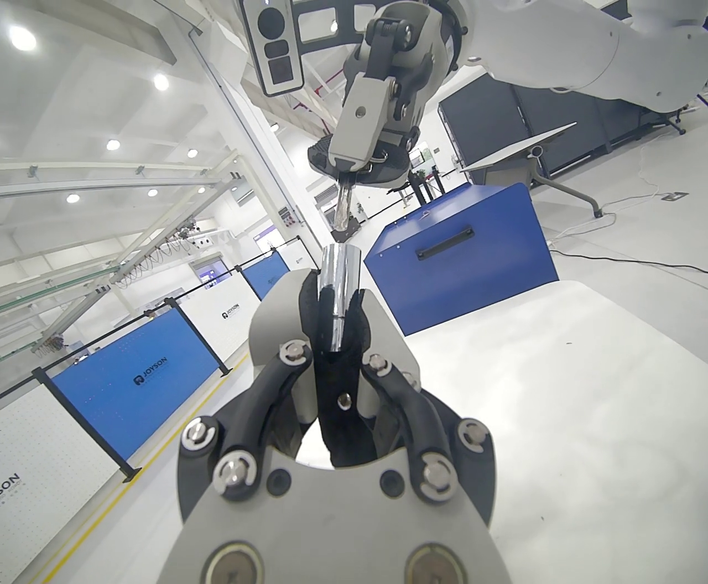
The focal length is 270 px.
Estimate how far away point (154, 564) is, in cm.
116.1
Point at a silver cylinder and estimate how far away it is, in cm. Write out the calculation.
Pixel: (340, 258)
Opposite edges: (334, 351), (342, 244)
Apparent span = √((342 − 334)² + (351 − 244)²) = 107 px
Real span ≈ 5.0 cm
Depth = focal length × real span / apparent span = 270 × 5.0 / 107 = 12.6 cm
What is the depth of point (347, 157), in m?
0.134
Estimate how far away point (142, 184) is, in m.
4.442
